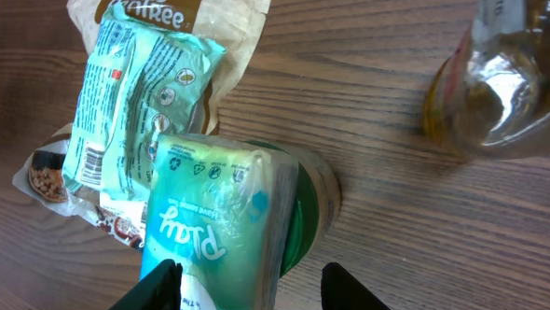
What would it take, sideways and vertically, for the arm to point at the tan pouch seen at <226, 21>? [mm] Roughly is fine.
left 22mm, up 76mm
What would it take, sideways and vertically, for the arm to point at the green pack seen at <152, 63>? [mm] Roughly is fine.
left 63mm, up 52mm
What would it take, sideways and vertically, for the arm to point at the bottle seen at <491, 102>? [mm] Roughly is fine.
right 54mm, up 56mm
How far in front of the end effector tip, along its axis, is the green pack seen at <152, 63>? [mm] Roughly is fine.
115mm
